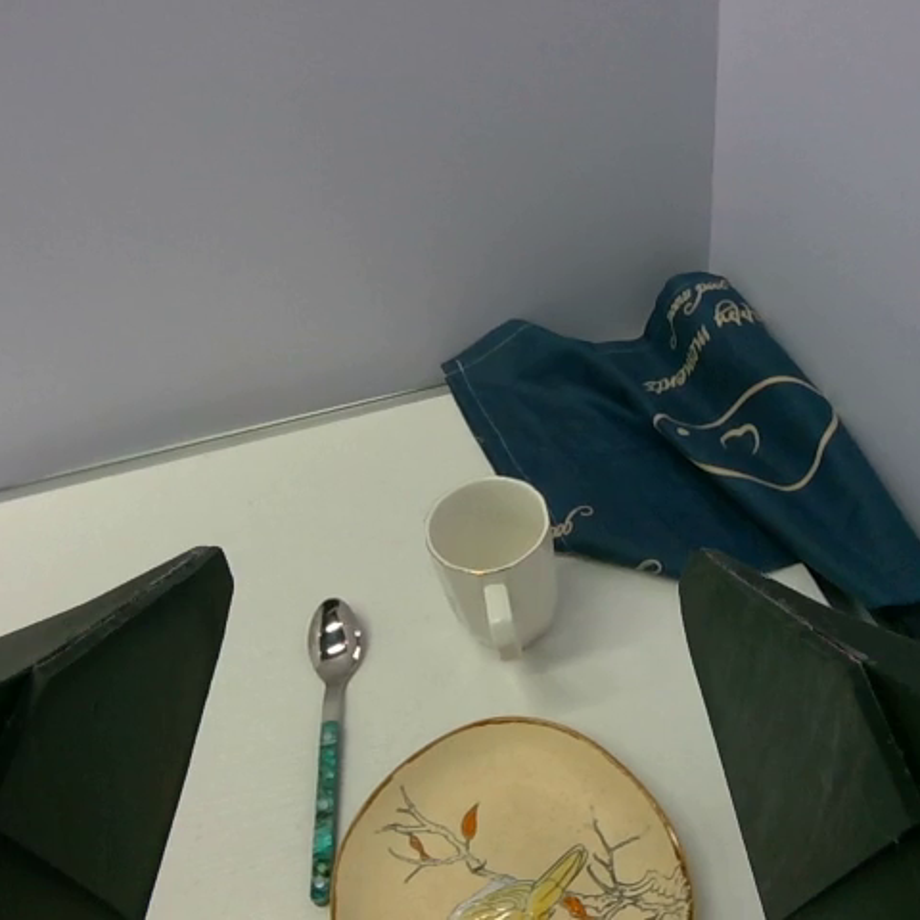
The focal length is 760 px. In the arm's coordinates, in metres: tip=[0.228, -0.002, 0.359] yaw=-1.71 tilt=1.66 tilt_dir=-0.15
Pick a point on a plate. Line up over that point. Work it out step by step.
Plate: pixel (514, 819)
Where the gripper would land: below the picture
Offset right in the picture ≈ -0.032 m
Offset up in the picture ≈ 0.084 m
Picture right, in the arm's axes = (cos(yaw), sin(yaw)) = (cos(-1.71), sin(-1.71)) = (-0.139, -0.990)
Picture up, in the arm's axes = (-sin(yaw), cos(yaw)) = (0.990, -0.139)
Move = offset right * picture right + offset up * picture up = -0.032 * (-0.139, -0.990) + 0.084 * (0.990, -0.139) = (0.088, 0.020) m
New position = tip + move = (0.228, -0.002) + (0.088, 0.020) = (0.316, 0.018) m
Length of the move = sqrt(0.088^2 + 0.020^2) = 0.090 m
Lined up before the move (within 0.02 m)? 0.090 >= 0.02, so no
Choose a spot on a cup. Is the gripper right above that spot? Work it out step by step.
Cup: pixel (487, 528)
Where the gripper would land: below the picture
Offset right in the picture ≈ -0.032 m
Offset up in the picture ≈ 0.258 m
Picture right, in the arm's axes = (cos(yaw), sin(yaw)) = (cos(-1.71), sin(-1.71)) = (-0.139, -0.990)
Picture up, in the arm's axes = (-sin(yaw), cos(yaw)) = (0.990, -0.139)
Move = offset right * picture right + offset up * picture up = -0.032 * (-0.139, -0.990) + 0.258 * (0.990, -0.139) = (0.260, -0.004) m
New position = tip + move = (0.228, -0.002) + (0.260, -0.004) = (0.488, -0.006) m
Length of the move = sqrt(0.260^2 + (-0.004)^2) = 0.260 m
Lined up (within 0.02 m)? 0.260 >= 0.02, so no
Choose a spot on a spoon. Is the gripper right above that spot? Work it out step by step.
Spoon: pixel (334, 633)
Where the gripper would land: below the picture
Offset right in the picture ≈ -0.158 m
Offset up in the picture ≈ 0.222 m
Picture right, in the arm's axes = (cos(yaw), sin(yaw)) = (cos(-1.71), sin(-1.71)) = (-0.139, -0.990)
Picture up, in the arm's axes = (-sin(yaw), cos(yaw)) = (0.990, -0.139)
Move = offset right * picture right + offset up * picture up = -0.158 * (-0.139, -0.990) + 0.222 * (0.990, -0.139) = (0.242, 0.126) m
New position = tip + move = (0.228, -0.002) + (0.242, 0.126) = (0.470, 0.124) m
Length of the move = sqrt(0.242^2 + 0.126^2) = 0.273 m
Lined up (within 0.02 m)? 0.273 >= 0.02, so no
